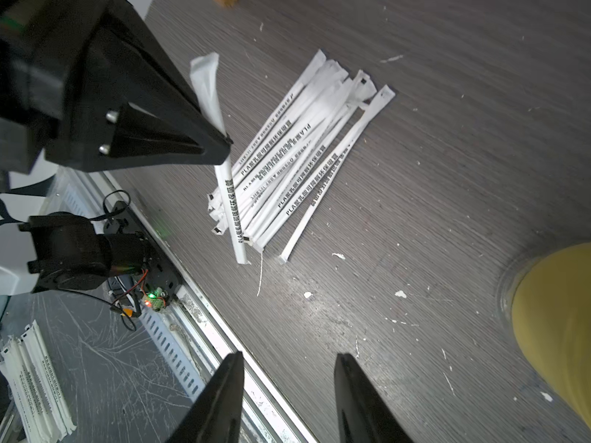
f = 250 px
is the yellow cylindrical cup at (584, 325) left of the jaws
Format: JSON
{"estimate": false}

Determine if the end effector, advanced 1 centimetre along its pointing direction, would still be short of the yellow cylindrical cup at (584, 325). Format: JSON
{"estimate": true}

